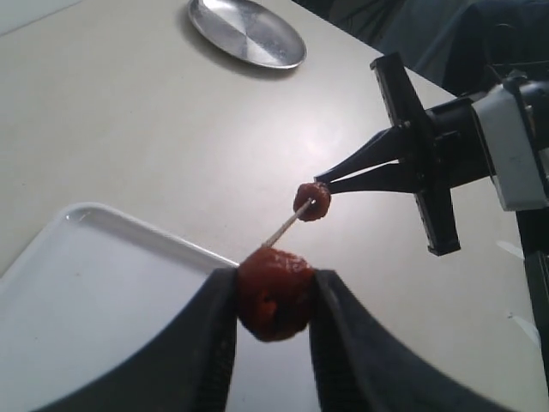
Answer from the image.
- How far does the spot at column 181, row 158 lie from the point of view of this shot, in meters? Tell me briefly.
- From the lens, the spot at column 181, row 158 is about 0.452 m away.
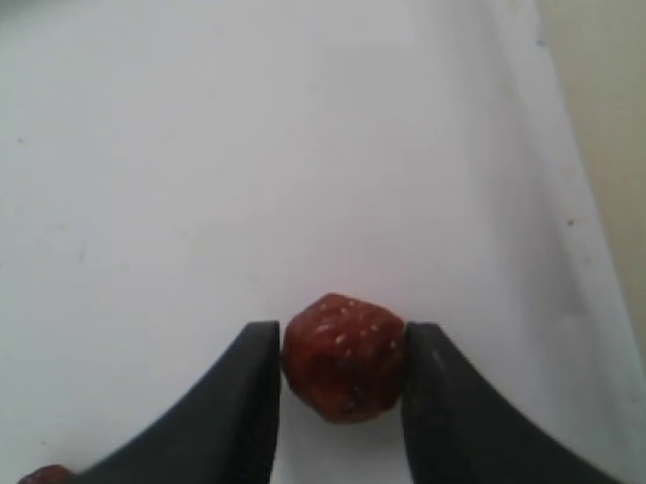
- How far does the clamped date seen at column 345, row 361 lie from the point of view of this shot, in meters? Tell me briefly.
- From the lens, the clamped date seen at column 345, row 361 is about 0.114 m away.
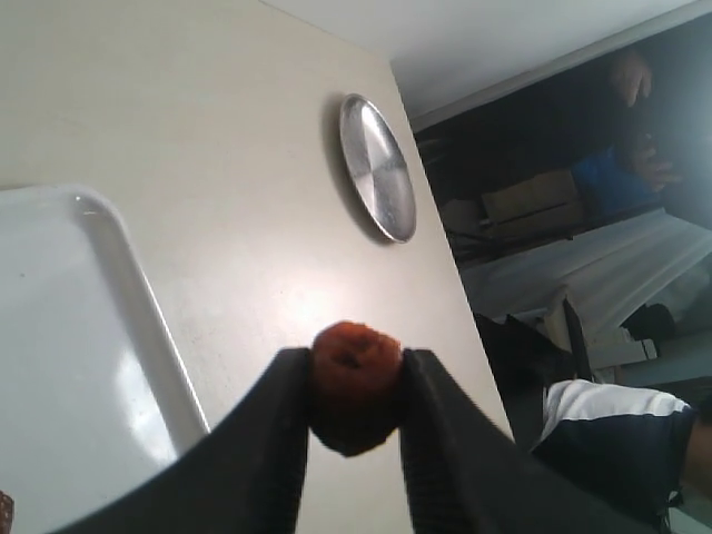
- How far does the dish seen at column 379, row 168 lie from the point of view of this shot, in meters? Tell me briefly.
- From the lens, the dish seen at column 379, row 168 is about 0.720 m away.
